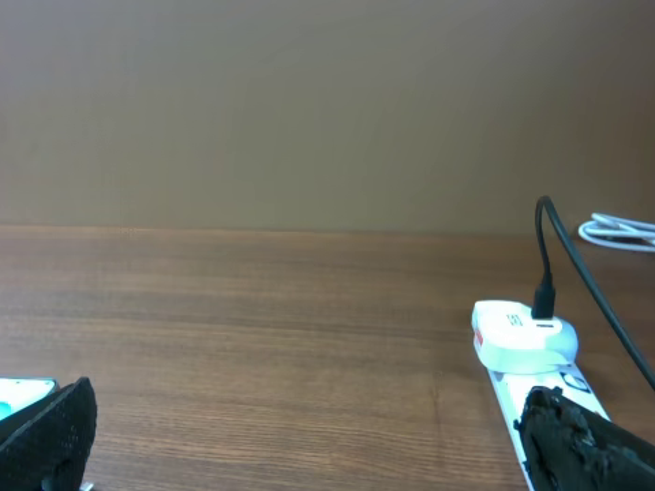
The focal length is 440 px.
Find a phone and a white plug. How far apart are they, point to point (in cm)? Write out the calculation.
Phone: pixel (0, 396), depth: about 34.4 cm
White plug: pixel (524, 345), depth: about 32.7 cm
Difference in the image plane: about 40.5 cm
Depth difference = 34.4 - 32.7 = 1.7 cm
Straight-line distance = sqrt(difference in the image plane^2 + depth difference^2) = sqrt(40.5^2 + 1.7^2) = 40.5 cm
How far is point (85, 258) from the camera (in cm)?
57.6
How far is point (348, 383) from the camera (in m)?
0.363
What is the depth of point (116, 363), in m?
0.390
